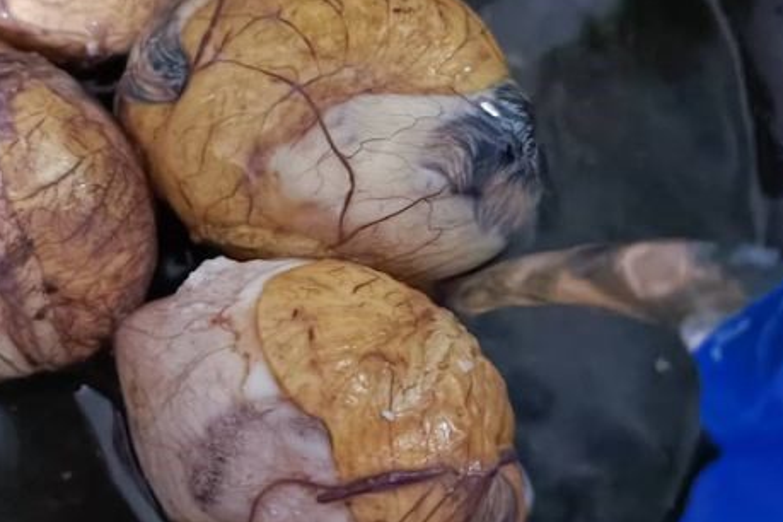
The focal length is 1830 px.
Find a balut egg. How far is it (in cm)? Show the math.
Location: (335, 118)
Edge pixels: (130, 67), (539, 173)
Size in the image = √((539 - 130)² + (173 - 67)²) = 423 px
Physical size ≈ 5.5 cm
Depth = focal length × physical size / size in the image = 1830 × 5.5 / 423 = 23.8 cm
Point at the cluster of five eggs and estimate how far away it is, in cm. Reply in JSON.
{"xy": [207, 113], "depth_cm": 23.8}
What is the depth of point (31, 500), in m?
0.268
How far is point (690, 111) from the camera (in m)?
0.287
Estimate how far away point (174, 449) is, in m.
0.233
